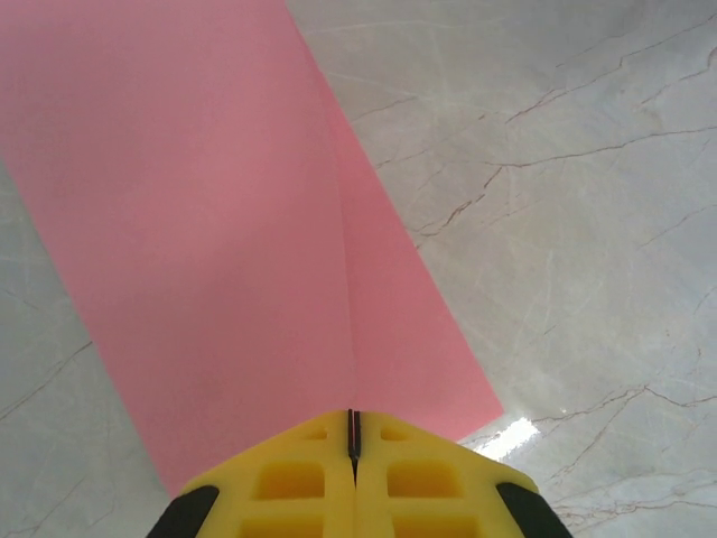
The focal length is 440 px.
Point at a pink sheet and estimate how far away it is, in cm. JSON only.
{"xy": [252, 290], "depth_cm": 13.0}
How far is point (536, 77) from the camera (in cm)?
14.8
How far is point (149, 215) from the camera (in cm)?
12.8
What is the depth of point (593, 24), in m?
0.153
